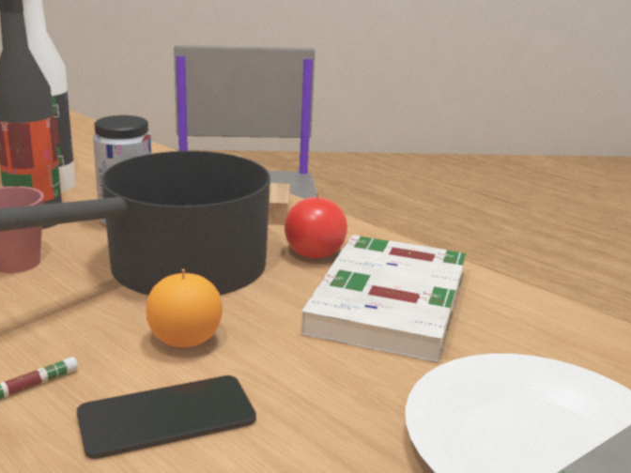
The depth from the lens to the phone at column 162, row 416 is 0.636 metres.
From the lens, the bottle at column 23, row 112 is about 0.931 metres away.
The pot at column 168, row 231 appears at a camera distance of 0.805 metres.
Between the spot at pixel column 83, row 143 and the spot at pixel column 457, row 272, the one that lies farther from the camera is the spot at pixel column 83, row 143.
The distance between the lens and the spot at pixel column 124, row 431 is 0.615 metres.
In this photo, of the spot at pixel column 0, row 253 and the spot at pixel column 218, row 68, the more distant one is the spot at pixel column 218, row 68.
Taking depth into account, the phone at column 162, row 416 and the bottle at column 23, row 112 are 0.492 metres apart.
